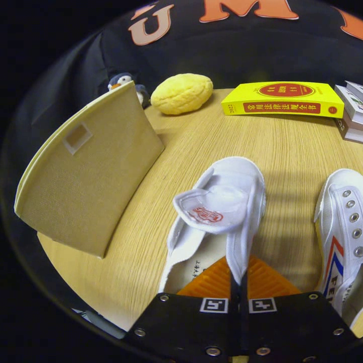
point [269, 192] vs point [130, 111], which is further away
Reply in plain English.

Looking at point [269, 192] and point [130, 111], the one further back is point [130, 111].

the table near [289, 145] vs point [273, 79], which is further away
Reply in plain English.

Looking at the table near [289, 145] and point [273, 79], the one further back is point [273, 79].

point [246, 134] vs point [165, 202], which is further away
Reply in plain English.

Looking at point [246, 134] and point [165, 202], the one further back is point [246, 134].

